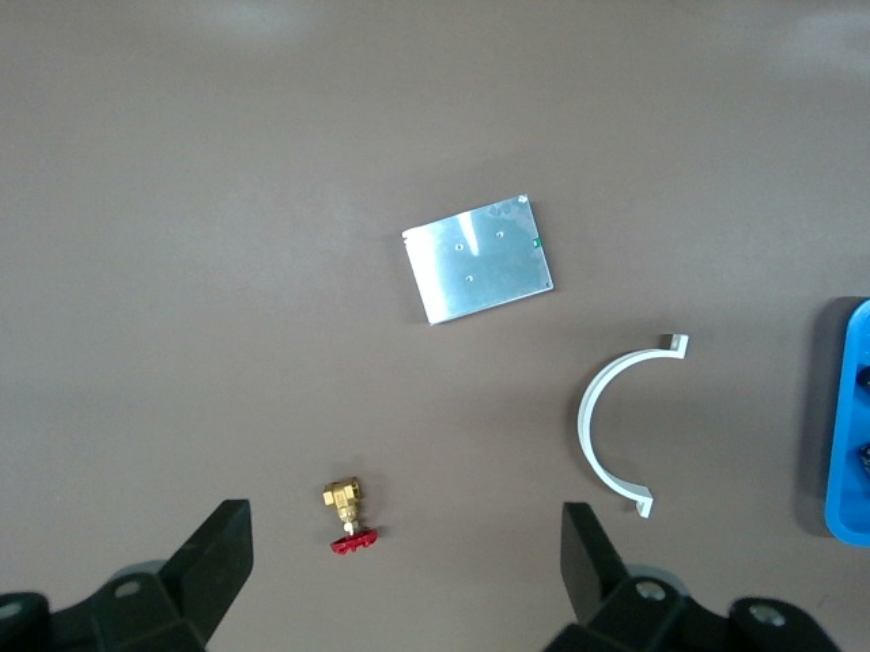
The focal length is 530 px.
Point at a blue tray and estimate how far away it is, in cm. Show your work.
Pixel: (847, 508)
Edge pixels: (847, 325), (847, 542)
Span in pixels = 542 - 325 = 217 px
Actual span ≈ 22.8 cm
Distance = focal length × actual span / span in pixels = 530 × 22.8 / 217 = 55.7 cm
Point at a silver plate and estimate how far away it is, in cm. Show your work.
Pixel: (479, 258)
Edge pixels: (416, 278), (540, 240)
Span in pixels = √((540 - 416)² + (278 - 240)²) = 130 px
Actual span ≈ 12.9 cm
Distance = focal length × actual span / span in pixels = 530 × 12.9 / 130 = 52.6 cm
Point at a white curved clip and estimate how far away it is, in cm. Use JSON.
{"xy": [630, 489], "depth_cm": 56.0}
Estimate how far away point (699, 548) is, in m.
0.585
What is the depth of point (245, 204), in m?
0.570
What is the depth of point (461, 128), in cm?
55.4
